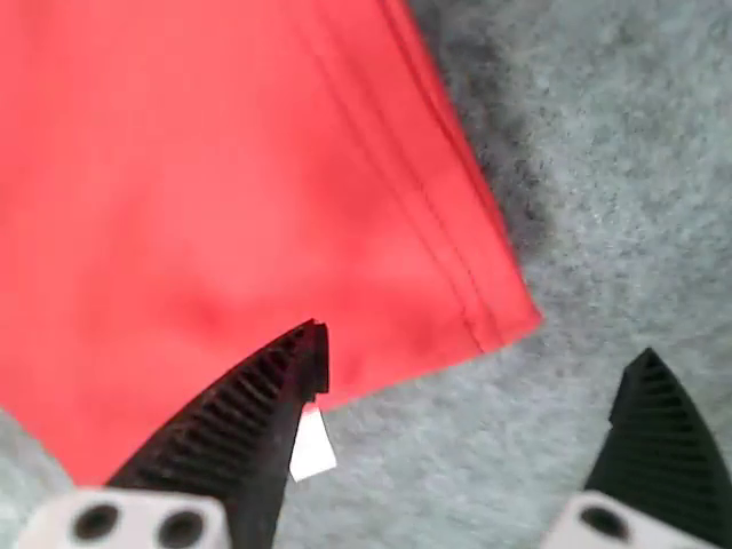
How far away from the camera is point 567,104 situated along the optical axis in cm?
13.0

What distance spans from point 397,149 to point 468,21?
1.35 inches

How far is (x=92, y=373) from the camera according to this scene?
172 mm

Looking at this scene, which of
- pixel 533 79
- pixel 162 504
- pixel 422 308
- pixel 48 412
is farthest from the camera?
pixel 48 412

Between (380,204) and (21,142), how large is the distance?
10.6cm

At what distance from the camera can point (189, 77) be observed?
0.137 metres

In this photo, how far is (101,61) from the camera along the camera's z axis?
13.9cm

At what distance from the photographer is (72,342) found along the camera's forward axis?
169 mm

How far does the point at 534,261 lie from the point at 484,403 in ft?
0.163

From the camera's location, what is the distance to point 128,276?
0.156 meters

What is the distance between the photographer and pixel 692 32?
0.121 meters

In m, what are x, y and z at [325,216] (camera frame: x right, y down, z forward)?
(-0.010, -0.014, 0.146)

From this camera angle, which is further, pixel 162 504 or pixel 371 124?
pixel 371 124

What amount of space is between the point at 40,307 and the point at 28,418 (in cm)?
4.9

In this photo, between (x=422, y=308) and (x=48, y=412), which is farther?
(x=48, y=412)

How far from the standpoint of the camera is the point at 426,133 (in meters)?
0.134

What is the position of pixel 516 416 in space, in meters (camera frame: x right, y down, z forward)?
(0.050, 0.048, 0.166)
